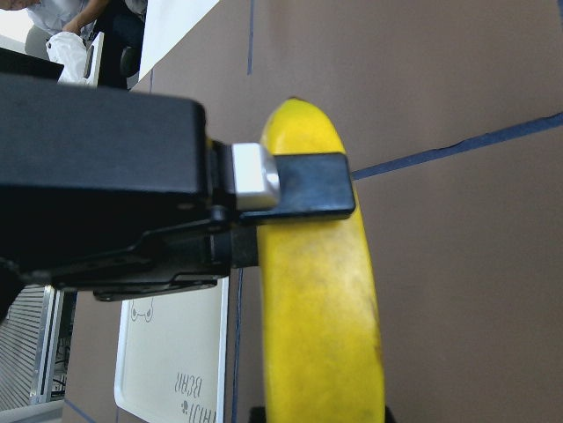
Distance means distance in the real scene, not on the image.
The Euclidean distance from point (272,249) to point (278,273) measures 0.3 in.
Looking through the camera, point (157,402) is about 26.3 in away.
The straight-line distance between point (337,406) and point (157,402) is 25.7 in.
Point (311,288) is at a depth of 4.7 in.
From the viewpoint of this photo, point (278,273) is 4.8 in away.
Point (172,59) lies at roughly 34.0 in from the camera.
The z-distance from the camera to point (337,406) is 4.4 in.
